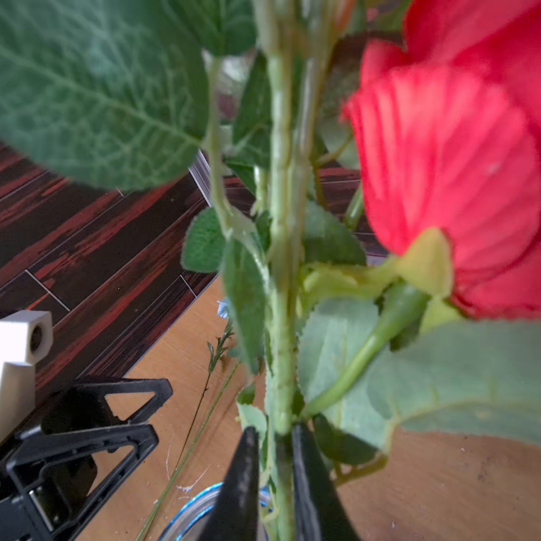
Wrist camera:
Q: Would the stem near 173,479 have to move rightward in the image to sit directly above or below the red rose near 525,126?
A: yes
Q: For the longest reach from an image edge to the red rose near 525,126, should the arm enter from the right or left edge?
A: left
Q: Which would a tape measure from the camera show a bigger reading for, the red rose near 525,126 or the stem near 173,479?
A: the stem
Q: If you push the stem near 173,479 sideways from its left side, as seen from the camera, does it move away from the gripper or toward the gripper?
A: toward the gripper
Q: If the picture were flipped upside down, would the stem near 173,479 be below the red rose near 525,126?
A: no
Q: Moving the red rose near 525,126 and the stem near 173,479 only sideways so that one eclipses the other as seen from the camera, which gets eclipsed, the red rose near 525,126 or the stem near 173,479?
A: the stem
